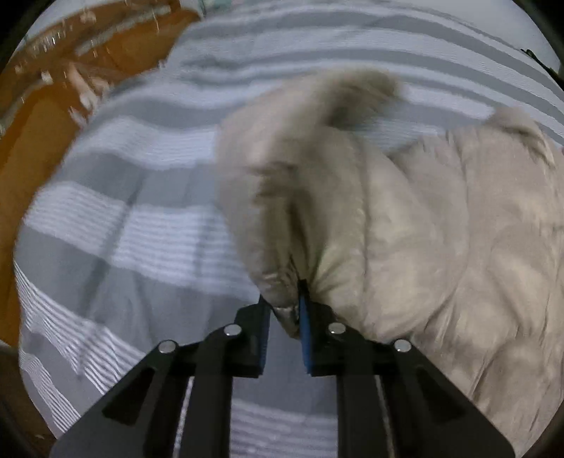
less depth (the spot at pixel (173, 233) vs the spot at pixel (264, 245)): spot at pixel (264, 245)
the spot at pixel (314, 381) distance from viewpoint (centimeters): 13
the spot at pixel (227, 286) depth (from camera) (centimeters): 19
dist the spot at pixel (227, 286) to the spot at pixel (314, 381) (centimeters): 11
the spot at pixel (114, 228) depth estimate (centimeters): 24
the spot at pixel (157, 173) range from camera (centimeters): 30
